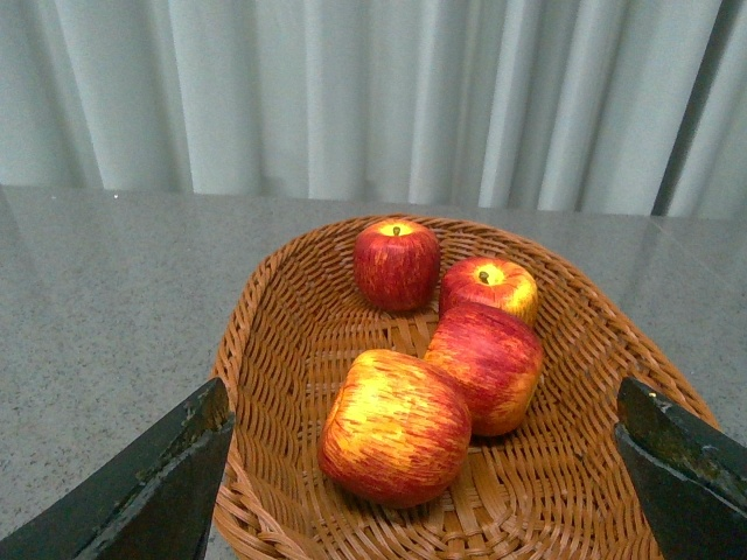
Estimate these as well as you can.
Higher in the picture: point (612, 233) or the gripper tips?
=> point (612, 233)
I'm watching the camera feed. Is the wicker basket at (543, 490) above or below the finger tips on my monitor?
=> below
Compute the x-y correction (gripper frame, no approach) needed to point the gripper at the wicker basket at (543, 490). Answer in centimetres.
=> right: 7.9 centimetres and down: 14.1 centimetres
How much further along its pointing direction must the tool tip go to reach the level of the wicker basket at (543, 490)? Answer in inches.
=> approx. 3.0 inches
